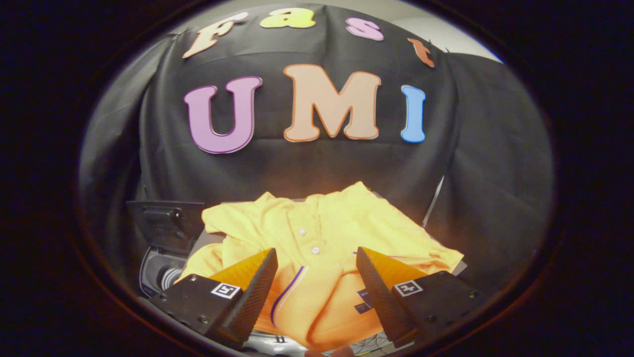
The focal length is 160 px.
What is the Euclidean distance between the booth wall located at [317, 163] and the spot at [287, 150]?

Best guess: 11.7 cm.

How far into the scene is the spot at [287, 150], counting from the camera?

The camera is 52.1 cm from the spot at [287, 150].

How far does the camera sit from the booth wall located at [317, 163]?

It's roughly 56.2 cm from the lens.

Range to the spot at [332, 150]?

Roughly 54.9 cm.

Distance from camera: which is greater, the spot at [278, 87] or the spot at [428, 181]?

That's the spot at [428, 181].

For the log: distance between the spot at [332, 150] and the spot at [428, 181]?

Somewhere around 60.7 cm.

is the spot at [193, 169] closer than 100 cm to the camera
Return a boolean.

true

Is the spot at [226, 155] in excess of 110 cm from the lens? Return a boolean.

false

